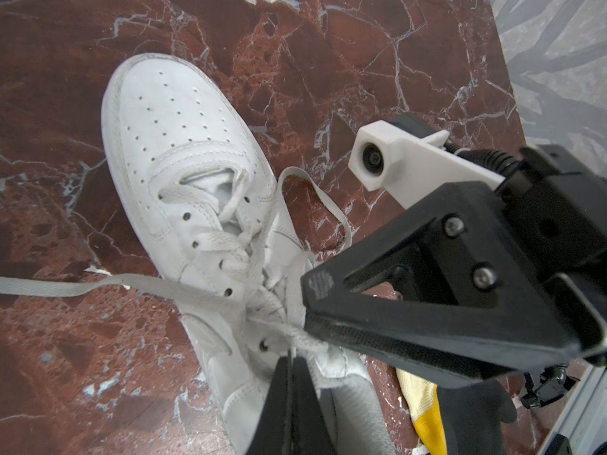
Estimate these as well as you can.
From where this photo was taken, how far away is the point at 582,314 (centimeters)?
7.9 centimeters
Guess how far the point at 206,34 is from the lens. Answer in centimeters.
20.2 centimeters
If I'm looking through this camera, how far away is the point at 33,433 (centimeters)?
13.7 centimeters
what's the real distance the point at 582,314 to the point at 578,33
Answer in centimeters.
57.6 centimeters
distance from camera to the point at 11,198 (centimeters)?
14.0 centimeters
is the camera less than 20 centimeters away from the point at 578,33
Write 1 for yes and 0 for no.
0
